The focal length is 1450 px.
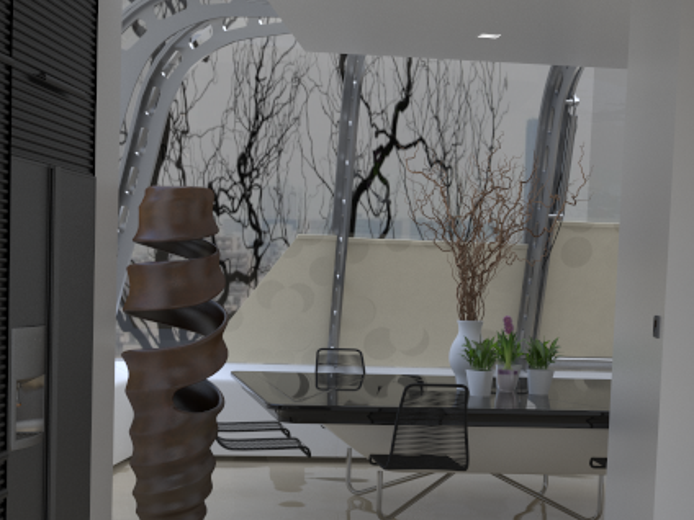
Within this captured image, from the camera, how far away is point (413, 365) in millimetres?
11660

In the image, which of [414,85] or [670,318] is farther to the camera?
[414,85]

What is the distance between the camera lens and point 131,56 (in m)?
9.26

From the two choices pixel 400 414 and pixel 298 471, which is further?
pixel 298 471

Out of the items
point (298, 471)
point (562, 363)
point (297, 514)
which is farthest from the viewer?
point (562, 363)

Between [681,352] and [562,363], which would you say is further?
[562,363]

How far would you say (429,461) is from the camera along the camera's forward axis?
753 centimetres

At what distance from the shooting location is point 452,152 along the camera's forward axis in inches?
444

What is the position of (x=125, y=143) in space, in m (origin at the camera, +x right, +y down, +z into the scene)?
(-1.62, -0.85, 10.71)

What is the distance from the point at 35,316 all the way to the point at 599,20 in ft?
14.5

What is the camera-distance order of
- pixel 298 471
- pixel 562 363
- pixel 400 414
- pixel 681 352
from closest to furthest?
1. pixel 681 352
2. pixel 400 414
3. pixel 298 471
4. pixel 562 363

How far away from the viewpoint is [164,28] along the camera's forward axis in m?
9.25

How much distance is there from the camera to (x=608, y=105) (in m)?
11.3

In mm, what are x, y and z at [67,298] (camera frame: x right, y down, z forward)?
(-1019, 141, 5288)

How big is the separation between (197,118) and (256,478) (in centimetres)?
274

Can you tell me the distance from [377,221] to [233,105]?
4.71 feet

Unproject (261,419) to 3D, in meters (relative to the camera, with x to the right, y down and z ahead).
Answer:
(-0.65, 1.21, 10.94)

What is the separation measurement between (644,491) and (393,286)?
6715 mm

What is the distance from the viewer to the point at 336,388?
28.9 ft

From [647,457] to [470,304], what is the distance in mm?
4339

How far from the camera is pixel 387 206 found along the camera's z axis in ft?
37.2

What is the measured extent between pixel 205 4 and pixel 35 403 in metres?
5.40

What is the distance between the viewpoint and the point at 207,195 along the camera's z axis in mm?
6601
